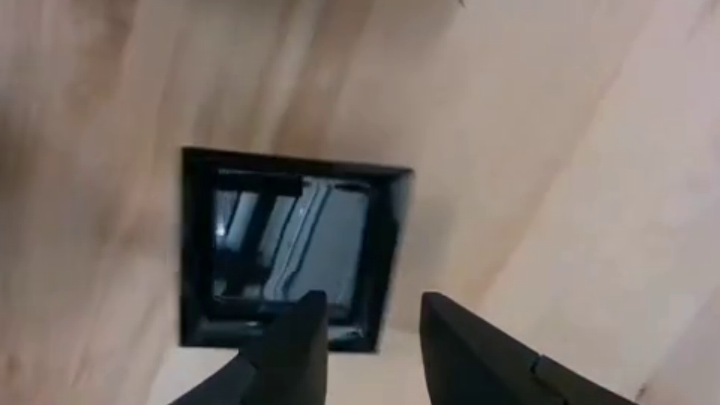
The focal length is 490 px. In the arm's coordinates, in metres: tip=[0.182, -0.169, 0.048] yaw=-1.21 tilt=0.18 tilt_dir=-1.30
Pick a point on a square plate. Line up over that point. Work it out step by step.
Square plate: at (290, 245)
Where the gripper would land: (345, 243)
Gap right in the picture ≈ -0.017 m
Gap up in the picture ≈ 0.000 m
Picture right, in the arm's axes = (cos(yaw), sin(yaw)) = (cos(-1.21), sin(-1.21)) = (0.353, -0.936)
Picture up, in the arm's axes = (-sin(yaw), cos(yaw)) = (0.936, 0.353)
Move = gap right · picture right + gap up · picture up = -0.017 · (0.353, -0.936) + 0.000 · (0.936, 0.353) = (-0.006, 0.016) m
New position = tip + move = (0.182, -0.169) + (-0.006, 0.016) = (0.176, -0.153) m
Distance to move = √((-0.006)² + 0.016²) = 0.017 m
Lined up to begin with (within 0.02 m)? 0.017 < 0.02, so yes
